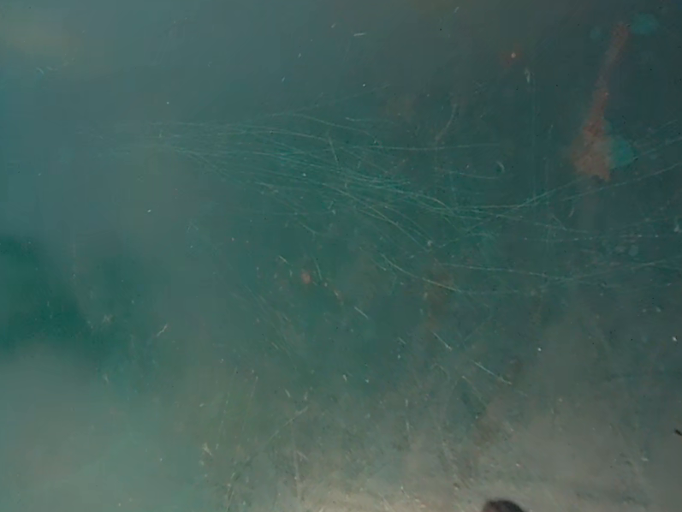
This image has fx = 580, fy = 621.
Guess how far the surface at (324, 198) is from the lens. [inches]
12.2 inches

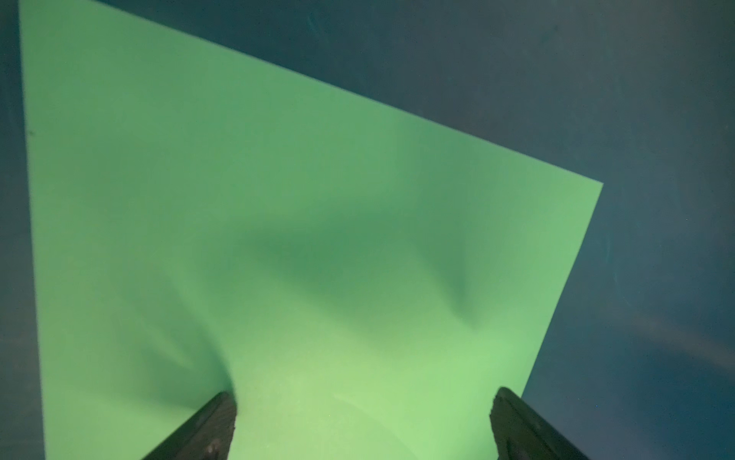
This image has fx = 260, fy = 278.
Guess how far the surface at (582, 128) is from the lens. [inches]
4.1 inches

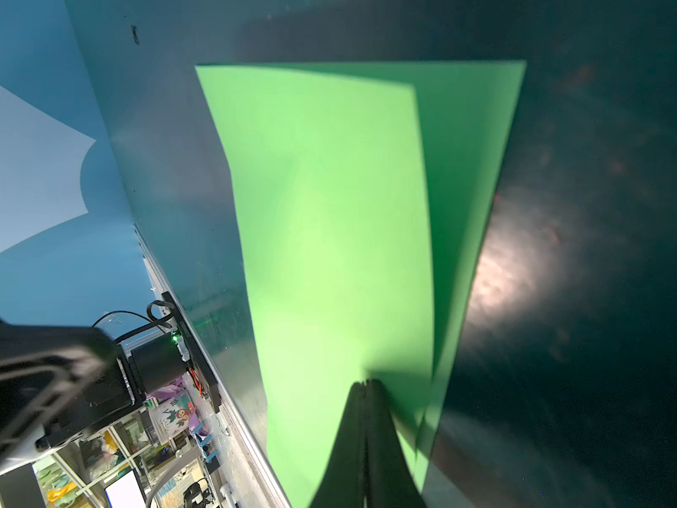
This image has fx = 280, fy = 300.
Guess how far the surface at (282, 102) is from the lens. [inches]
2.9 inches

